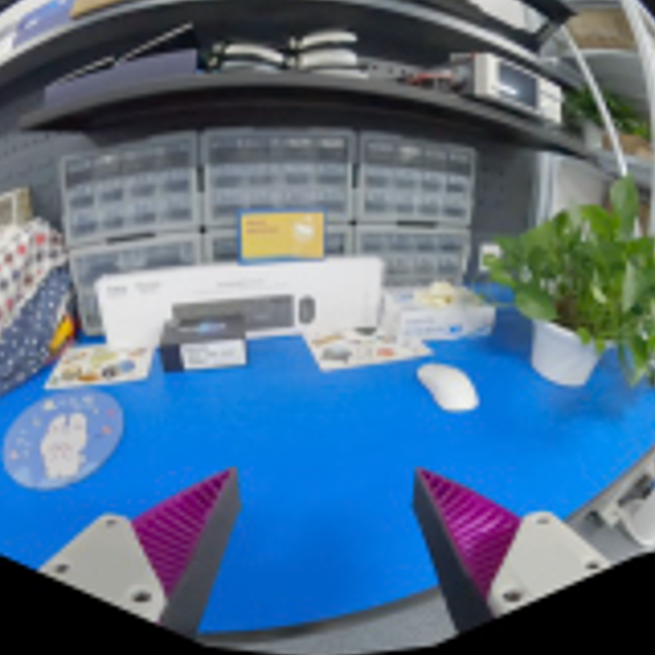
Between the spot at (452, 407) and the spot at (354, 169), what's closest to the camera? -> the spot at (452, 407)
What's the distance from my viewpoint to the spot at (83, 517)? -> 274 millimetres
Is the spot at (239, 161) less than 1400 millimetres from the camera? Reply YES or NO. -> YES
How far away from the viewer does the spot at (42, 497) sit? -> 278 millimetres
Which is further off, the spot at (182, 509) or the spot at (468, 112)? -> the spot at (468, 112)
